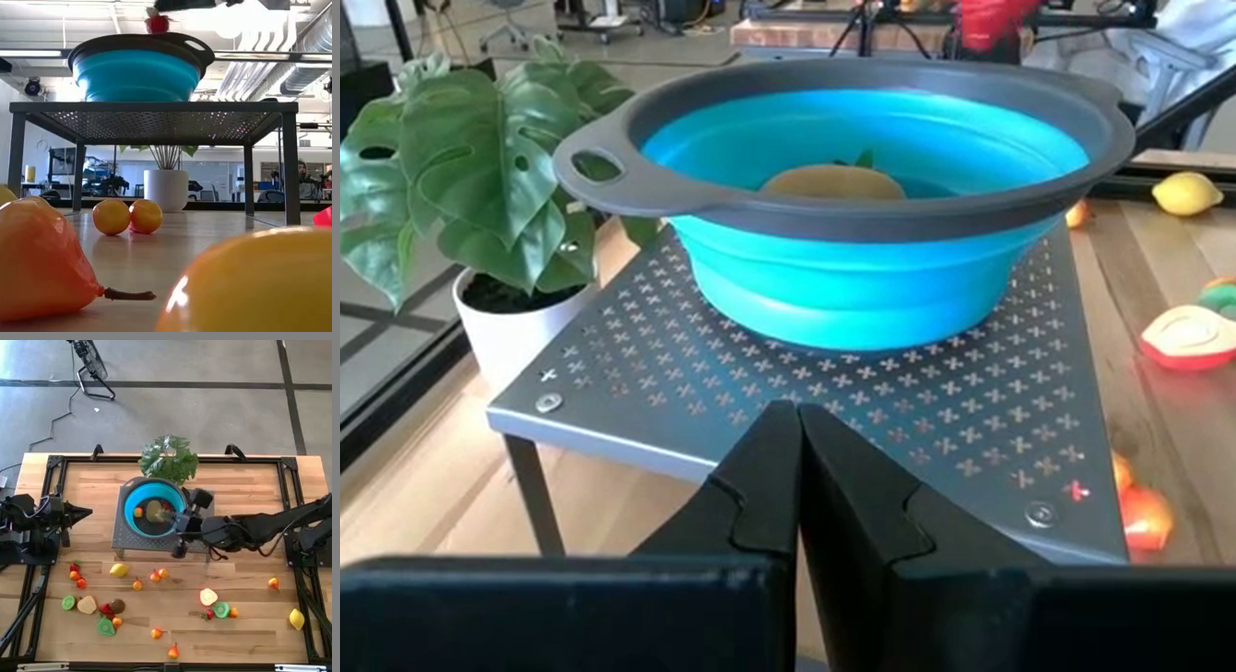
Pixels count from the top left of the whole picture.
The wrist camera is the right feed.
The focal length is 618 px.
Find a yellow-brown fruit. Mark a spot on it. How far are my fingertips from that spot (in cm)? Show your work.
Where the fingertips would meet: at (794, 442), depth ≈ 11.0 cm
Yellow-brown fruit: at (829, 177), depth ≈ 26.8 cm
Forward = object depth − fingertip depth = 26.8 − 11.0 = 15.8 cm
Right of the fingertips ≈ 3.0 cm
Down from the fingertips ≈ -8.7 cm
Distance = √(forward² + right² + down²) = √(15.8² + 3.0² + (-8.7)²) = 18.3 cm
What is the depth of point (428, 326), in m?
1.98
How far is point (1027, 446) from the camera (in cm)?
20.2
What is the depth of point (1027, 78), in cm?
28.0
